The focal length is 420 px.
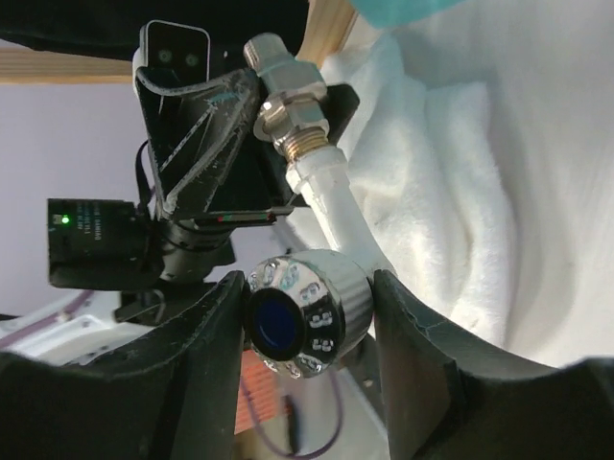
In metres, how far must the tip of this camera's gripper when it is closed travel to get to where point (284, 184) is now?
0.10

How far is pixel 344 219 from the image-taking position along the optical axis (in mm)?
164

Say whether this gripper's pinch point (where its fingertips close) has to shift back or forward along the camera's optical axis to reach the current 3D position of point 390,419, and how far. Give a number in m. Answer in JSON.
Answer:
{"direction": "back", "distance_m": 0.042}

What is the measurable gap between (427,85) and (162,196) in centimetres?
24.4

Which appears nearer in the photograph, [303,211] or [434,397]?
[434,397]

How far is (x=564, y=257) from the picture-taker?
245 millimetres

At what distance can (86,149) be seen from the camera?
0.69m

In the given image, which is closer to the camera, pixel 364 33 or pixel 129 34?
pixel 129 34

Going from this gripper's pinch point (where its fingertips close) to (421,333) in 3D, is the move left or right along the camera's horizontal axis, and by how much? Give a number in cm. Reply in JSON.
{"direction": "right", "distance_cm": 2.3}

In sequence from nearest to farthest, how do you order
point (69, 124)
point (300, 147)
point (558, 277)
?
point (300, 147), point (558, 277), point (69, 124)

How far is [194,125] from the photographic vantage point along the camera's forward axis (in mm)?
212

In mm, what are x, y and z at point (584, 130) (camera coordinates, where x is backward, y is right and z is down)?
(-224, 153, -55)

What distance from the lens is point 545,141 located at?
24.7cm

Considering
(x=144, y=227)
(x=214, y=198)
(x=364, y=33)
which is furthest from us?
(x=364, y=33)

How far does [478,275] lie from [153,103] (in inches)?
8.41

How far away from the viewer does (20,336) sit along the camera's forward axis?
15.24 inches

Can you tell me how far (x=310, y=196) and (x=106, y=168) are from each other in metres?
0.65

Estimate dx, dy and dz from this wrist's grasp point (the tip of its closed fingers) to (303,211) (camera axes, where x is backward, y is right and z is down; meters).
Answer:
(-0.427, -0.006, -0.043)

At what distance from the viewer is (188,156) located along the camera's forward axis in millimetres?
201

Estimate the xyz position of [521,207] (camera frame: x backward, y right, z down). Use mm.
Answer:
(-271, 142, -15)

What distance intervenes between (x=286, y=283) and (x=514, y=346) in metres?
0.23

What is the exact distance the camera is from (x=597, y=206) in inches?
8.76

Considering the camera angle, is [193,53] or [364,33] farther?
[364,33]

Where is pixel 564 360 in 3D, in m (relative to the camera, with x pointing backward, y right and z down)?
(-0.255, 0.162, 0.082)

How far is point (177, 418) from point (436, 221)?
21.9 centimetres

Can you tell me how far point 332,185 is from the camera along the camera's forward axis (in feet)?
0.55

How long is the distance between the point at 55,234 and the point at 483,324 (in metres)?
0.27
